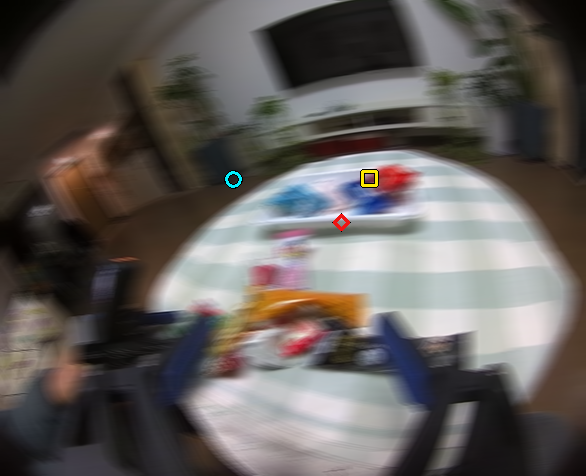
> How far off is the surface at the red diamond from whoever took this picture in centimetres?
33.0cm
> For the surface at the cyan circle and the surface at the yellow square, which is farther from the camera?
the surface at the cyan circle
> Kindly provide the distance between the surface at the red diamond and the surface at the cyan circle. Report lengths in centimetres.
247.1cm
